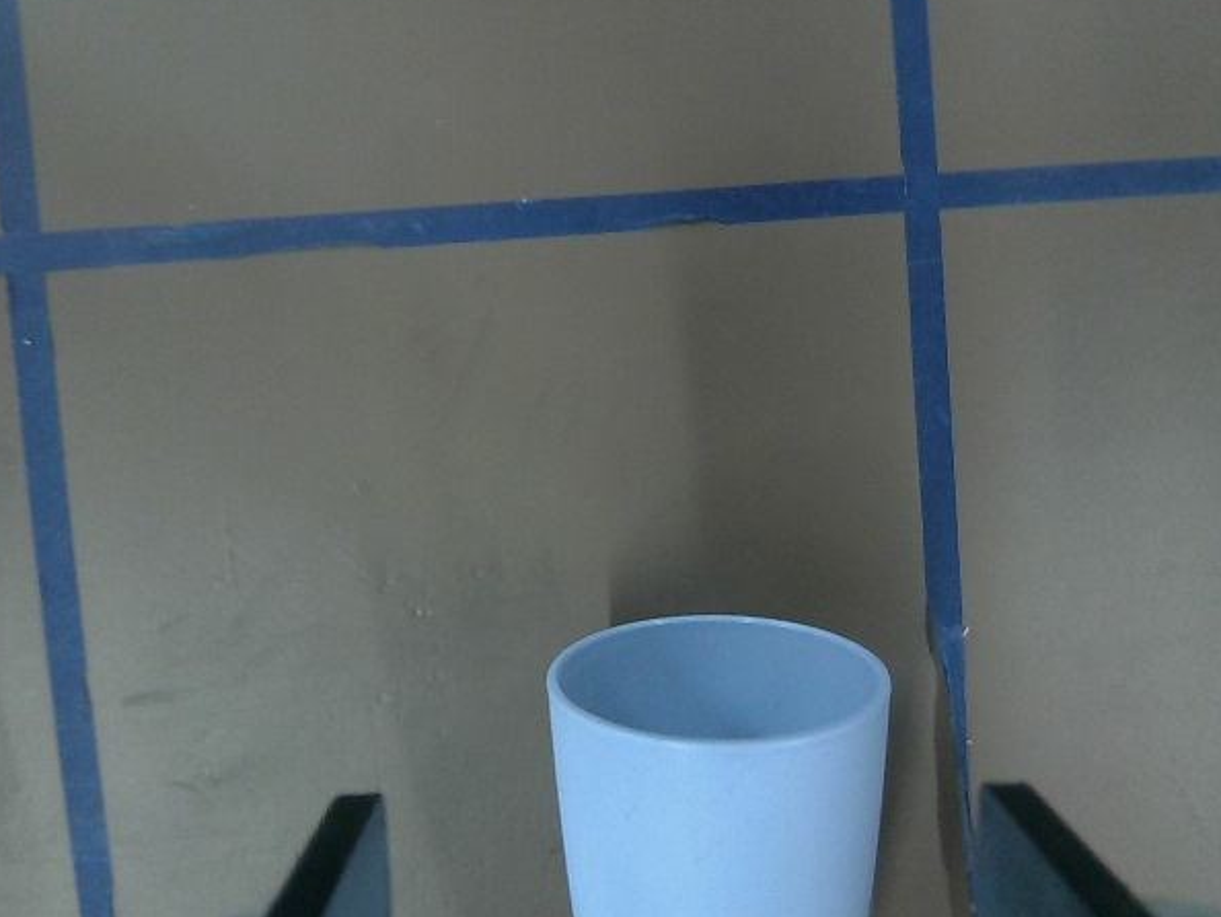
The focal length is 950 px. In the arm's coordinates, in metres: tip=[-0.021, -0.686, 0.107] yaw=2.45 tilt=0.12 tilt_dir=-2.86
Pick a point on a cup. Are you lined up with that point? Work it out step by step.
Cup: pixel (675, 693)
Going straight down, the gripper lands at: (655, 756)
Offset right in the image ≈ 0.012 m
Offset up in the image ≈ -0.004 m
Image right, in the arm's axes = (cos(yaw), sin(yaw)) = (cos(2.45), sin(2.45)) = (-0.770, 0.638)
Image up, in the arm's axes = (-sin(yaw), cos(yaw)) = (-0.638, -0.770)
Move = offset right × image right + offset up × image up = 0.012 × (-0.770, 0.638) + (-0.004) × (-0.638, -0.770) = (-0.007, 0.011) m
Target = tip + move = (-0.021, -0.686) + (-0.007, 0.011) = (-0.028, -0.675) m
Length of the move = √((-0.007)² + 0.011²) = 0.013 m
Lined up (within 0.02 m)? 0.013 < 0.02, so yes
